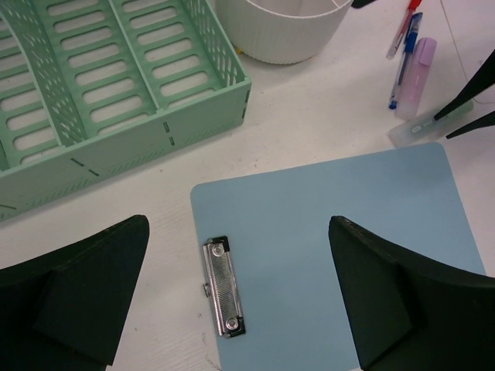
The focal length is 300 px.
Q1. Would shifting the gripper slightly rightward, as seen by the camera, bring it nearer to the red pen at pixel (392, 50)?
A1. yes

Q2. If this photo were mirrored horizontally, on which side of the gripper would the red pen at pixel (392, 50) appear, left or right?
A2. left

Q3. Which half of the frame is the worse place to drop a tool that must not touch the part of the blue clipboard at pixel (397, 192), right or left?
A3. right

